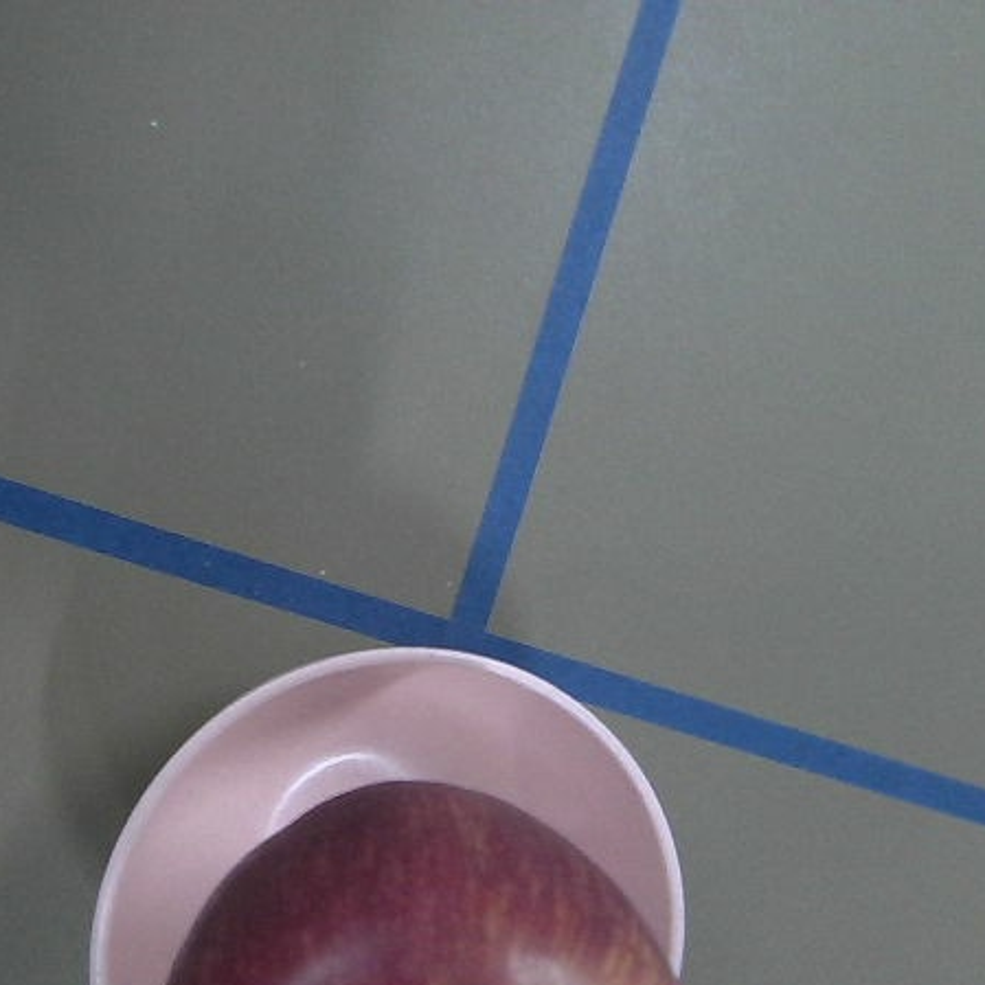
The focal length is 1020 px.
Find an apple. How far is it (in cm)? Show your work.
Location: (413, 920)
Edges: (200, 916), (637, 916)
Apparent size = 637 - 200 = 437 px
Actual size ≈ 6.5 cm
Depth = focal length × actual size / apparent size = 1020 × 6.5 / 437 = 15.2 cm
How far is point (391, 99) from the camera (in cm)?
24.9
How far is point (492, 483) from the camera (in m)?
0.260
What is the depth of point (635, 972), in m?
0.143
